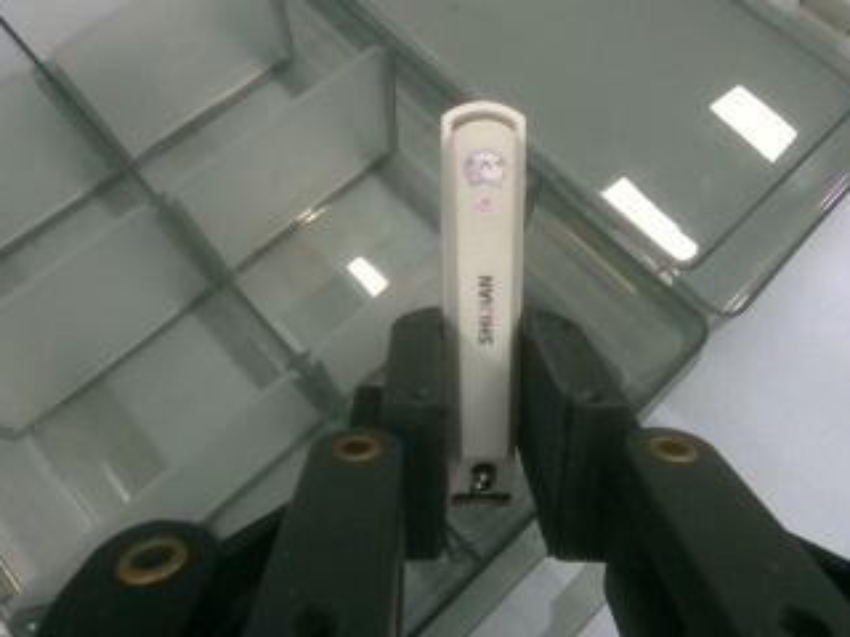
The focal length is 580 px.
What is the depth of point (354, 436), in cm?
7.0
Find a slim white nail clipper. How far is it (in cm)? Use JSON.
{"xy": [484, 126], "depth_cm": 9.0}
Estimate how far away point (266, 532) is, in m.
0.064
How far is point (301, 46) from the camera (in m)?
0.175
